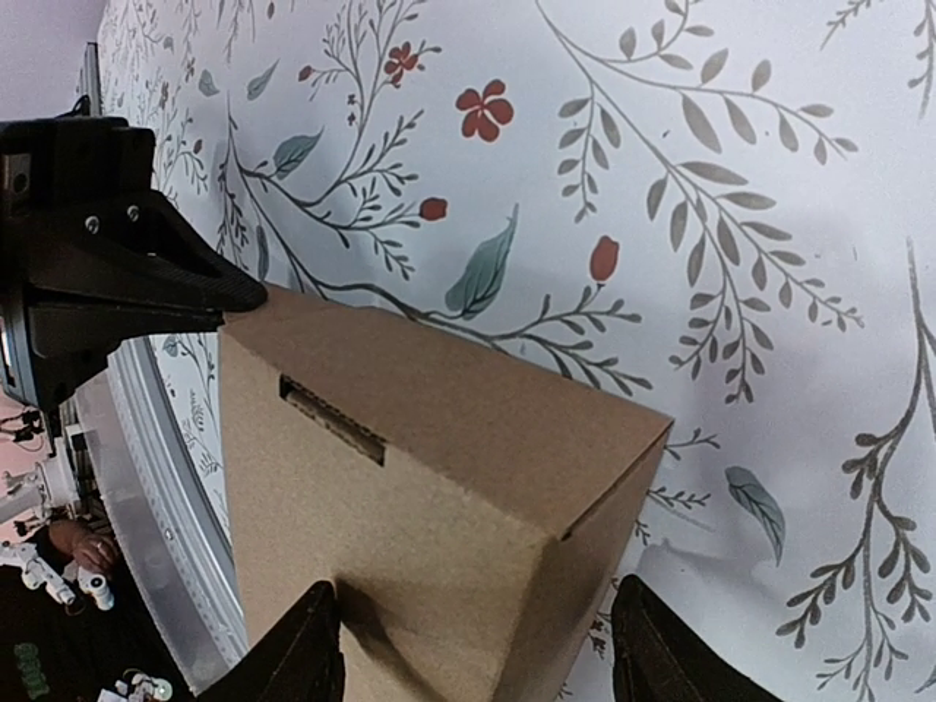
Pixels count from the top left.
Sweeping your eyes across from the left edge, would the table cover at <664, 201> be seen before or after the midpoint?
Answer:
After
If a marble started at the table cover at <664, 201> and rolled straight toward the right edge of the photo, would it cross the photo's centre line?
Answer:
No
